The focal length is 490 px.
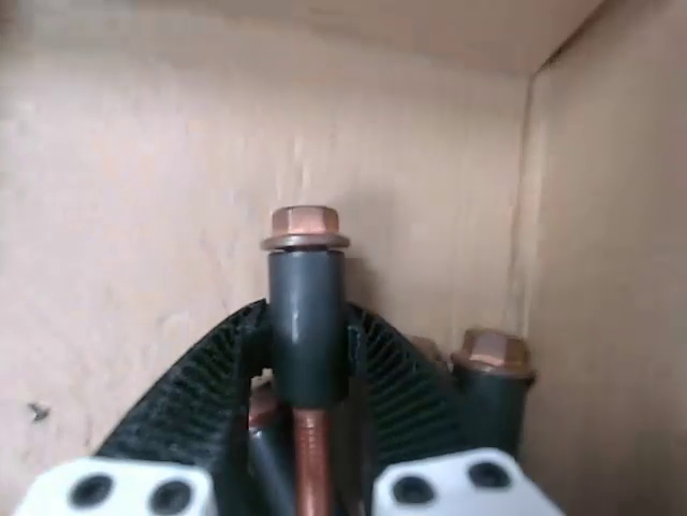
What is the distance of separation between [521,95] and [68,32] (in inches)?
5.39

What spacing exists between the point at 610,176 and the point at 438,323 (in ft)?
0.203

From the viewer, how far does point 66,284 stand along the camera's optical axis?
13.9 cm

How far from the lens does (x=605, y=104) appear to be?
0.131m

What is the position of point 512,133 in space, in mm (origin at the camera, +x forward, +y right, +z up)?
(151, 54, 37)

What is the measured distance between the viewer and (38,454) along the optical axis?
138 mm

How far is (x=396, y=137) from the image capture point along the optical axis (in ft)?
0.490

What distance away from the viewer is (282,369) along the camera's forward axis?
0.382ft

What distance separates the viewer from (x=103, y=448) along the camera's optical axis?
0.278 ft

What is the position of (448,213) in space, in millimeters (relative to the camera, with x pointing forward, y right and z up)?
(150, 34, 12)

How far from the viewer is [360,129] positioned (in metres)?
0.149

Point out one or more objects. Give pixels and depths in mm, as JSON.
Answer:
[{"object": "box", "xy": [595, 215], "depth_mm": 133}, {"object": "dark sleeve", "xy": [308, 313], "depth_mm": 115}, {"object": "copper bolt", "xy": [306, 229], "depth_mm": 116}]

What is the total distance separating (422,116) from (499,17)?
3.3 cm

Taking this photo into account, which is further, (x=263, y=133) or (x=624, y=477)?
(x=263, y=133)

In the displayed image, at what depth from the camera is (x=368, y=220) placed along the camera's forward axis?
150 mm

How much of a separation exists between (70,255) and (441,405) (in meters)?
0.110

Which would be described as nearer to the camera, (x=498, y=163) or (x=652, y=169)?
(x=652, y=169)
